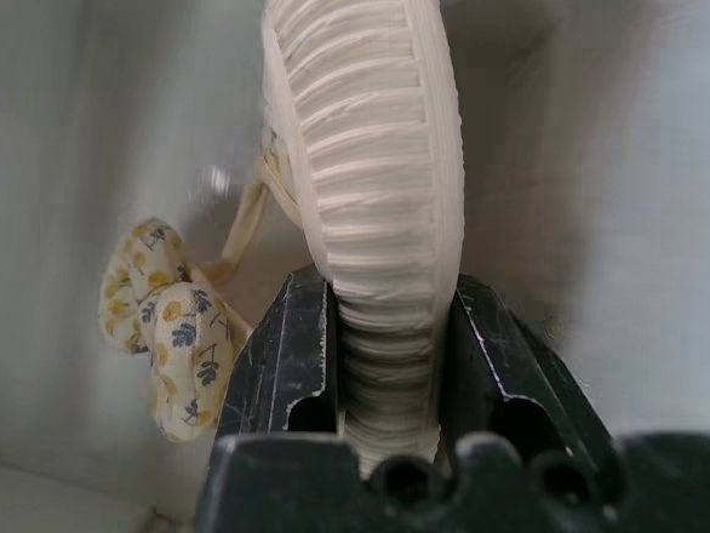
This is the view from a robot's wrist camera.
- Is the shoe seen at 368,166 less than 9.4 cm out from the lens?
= yes
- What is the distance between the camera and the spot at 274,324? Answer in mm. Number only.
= 73
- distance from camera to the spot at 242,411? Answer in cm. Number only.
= 6.1
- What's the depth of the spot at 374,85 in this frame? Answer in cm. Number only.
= 6.7
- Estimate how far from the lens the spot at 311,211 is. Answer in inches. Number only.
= 2.9
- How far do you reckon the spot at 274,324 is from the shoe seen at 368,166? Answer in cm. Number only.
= 2.7
